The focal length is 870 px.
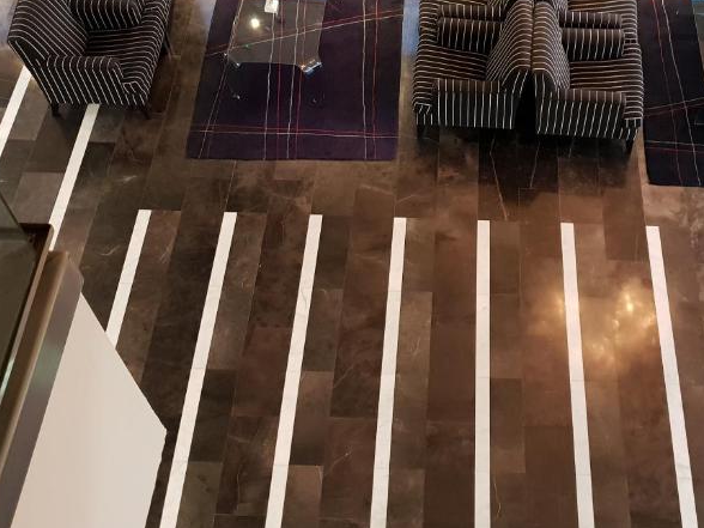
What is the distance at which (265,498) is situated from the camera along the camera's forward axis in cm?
589

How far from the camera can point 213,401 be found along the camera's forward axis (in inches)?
247

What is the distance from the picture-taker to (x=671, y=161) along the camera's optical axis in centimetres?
698

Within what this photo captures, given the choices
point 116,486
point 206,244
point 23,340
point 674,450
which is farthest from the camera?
point 206,244

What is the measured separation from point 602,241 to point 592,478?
1.85 m

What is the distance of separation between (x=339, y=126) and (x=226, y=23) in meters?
1.67

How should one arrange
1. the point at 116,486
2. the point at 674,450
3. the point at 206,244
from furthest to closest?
the point at 206,244 > the point at 674,450 > the point at 116,486

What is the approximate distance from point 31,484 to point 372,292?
3.36 metres

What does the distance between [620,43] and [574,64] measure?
0.42 meters

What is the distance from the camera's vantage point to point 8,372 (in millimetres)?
3288

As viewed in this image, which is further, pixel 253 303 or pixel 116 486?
pixel 253 303

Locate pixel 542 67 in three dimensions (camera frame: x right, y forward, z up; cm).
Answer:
(143, 634, 147)

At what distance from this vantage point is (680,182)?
687 centimetres

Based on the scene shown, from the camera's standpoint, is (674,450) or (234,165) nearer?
(674,450)

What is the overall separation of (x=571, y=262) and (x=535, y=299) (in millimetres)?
434

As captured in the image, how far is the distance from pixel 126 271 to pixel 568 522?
3.70 meters

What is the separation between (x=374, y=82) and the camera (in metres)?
7.65

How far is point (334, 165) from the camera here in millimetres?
7238

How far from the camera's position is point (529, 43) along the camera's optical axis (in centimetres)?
647

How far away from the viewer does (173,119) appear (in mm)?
7628

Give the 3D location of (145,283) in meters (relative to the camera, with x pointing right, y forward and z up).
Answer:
(-1.53, 6.80, -0.13)

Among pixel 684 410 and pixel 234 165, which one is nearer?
pixel 684 410

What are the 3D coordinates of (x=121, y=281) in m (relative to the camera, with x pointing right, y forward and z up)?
(-1.71, 6.82, -0.12)
